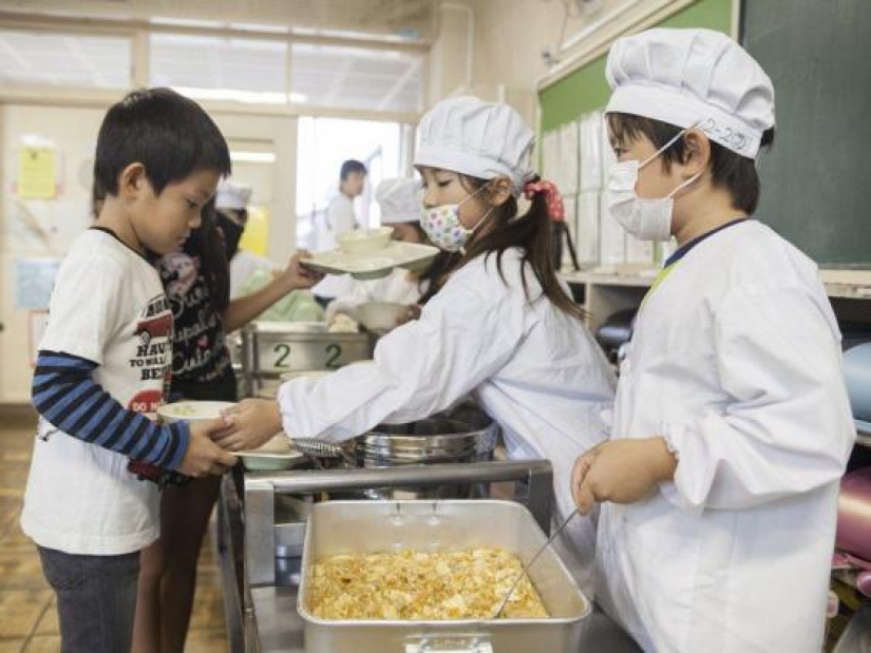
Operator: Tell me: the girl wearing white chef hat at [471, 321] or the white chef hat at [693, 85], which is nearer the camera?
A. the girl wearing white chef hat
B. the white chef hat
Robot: B
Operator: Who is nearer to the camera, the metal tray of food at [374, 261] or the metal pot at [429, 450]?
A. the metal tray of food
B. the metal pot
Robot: B
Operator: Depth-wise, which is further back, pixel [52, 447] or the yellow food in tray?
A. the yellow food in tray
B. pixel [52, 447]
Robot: B
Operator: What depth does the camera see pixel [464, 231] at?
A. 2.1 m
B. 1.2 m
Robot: A
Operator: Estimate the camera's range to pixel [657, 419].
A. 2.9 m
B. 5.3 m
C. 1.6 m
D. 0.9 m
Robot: C
